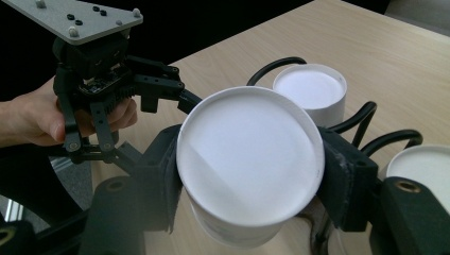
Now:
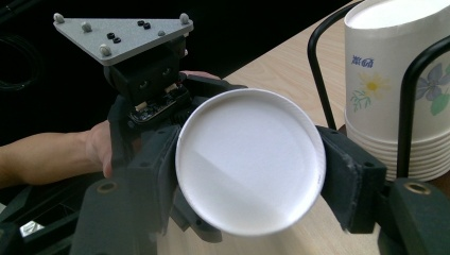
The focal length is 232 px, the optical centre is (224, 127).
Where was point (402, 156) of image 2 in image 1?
hidden
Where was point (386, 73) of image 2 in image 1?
hidden
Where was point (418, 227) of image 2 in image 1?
on the gripper
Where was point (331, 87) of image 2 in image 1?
hidden
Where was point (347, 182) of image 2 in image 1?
on the gripper
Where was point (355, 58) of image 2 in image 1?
hidden
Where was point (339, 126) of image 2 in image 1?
hidden
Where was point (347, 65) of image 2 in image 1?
hidden
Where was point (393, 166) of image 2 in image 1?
hidden
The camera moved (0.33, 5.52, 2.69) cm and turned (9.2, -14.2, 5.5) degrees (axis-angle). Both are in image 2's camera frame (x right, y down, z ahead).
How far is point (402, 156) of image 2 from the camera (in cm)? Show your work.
In image 1: hidden, so can't triangulate
Depth by eye ≈ 14.5 cm
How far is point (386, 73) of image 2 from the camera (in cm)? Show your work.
In image 1: hidden, so can't triangulate
Depth by eye ≈ 13.2 cm
